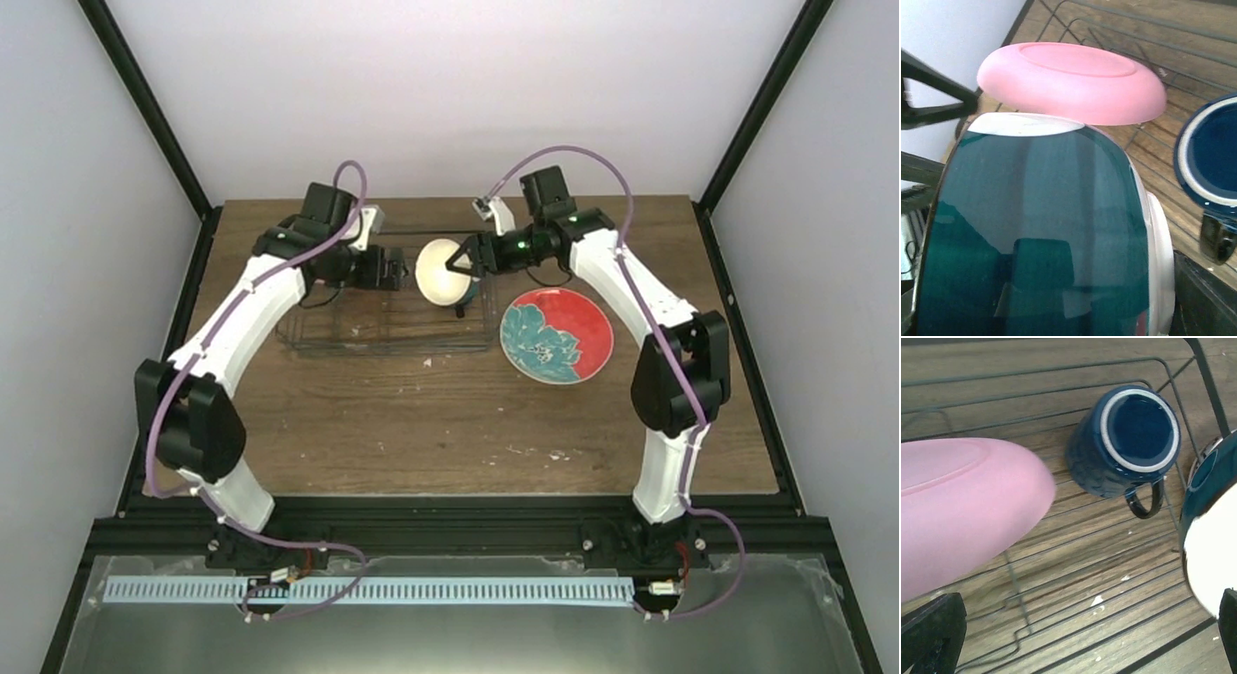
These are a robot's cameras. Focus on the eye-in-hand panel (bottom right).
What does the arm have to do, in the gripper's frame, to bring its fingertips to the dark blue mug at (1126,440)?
Looks like 29 millimetres to the right, 28 millimetres up and 150 millimetres forward.
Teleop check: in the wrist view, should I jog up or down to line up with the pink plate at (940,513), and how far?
22 millimetres up in the tool frame.
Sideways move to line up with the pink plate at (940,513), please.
63 millimetres to the left, roughly.
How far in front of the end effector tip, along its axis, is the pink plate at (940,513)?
The pink plate at (940,513): 30 millimetres.
